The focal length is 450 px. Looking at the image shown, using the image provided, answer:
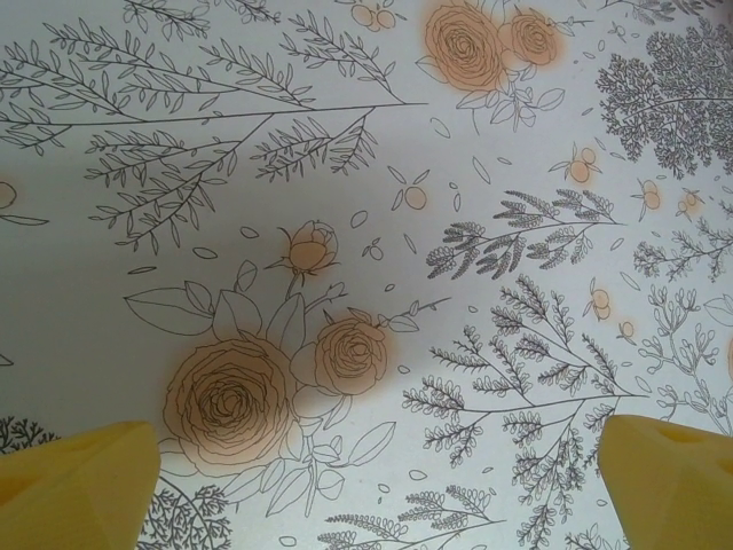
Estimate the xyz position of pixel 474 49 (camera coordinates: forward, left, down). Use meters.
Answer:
(0.196, -0.046, -0.100)

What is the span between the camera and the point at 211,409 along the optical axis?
136 millimetres

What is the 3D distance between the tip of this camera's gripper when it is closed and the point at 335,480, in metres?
0.06

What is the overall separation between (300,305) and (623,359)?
0.487ft

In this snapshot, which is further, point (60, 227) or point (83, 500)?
point (60, 227)

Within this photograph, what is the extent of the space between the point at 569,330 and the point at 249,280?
5.29 inches

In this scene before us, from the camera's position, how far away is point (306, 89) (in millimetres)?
164

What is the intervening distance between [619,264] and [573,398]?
0.224 feet

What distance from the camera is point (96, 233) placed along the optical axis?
0.13m

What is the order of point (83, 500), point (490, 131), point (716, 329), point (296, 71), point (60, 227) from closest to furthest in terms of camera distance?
point (83, 500), point (60, 227), point (296, 71), point (490, 131), point (716, 329)

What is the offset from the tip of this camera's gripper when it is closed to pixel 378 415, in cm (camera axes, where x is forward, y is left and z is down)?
(6.0, -0.1, 1.4)

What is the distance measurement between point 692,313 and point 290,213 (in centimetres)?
20.4

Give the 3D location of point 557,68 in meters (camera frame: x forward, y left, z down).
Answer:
(0.213, -0.090, -0.100)

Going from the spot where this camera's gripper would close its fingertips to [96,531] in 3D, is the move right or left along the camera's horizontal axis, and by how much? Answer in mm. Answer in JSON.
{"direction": "left", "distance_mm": 48}

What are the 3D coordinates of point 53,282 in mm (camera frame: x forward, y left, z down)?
(126, 90, 2)

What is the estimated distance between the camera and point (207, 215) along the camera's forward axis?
0.14 meters

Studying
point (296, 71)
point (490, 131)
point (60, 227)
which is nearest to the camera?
point (60, 227)

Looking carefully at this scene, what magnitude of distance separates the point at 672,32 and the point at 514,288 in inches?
7.67

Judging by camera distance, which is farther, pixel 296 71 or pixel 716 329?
pixel 716 329

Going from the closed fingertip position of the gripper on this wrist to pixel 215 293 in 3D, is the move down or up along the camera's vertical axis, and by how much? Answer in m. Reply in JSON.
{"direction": "up", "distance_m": 0.029}

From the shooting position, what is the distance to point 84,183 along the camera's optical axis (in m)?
0.13

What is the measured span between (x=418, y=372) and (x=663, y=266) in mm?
145

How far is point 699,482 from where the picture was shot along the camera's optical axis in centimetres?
6.7

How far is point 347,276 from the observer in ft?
0.52

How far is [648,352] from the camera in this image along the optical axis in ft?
0.67

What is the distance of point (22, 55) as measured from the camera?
0.13 m

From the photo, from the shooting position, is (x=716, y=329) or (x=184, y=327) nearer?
(x=184, y=327)
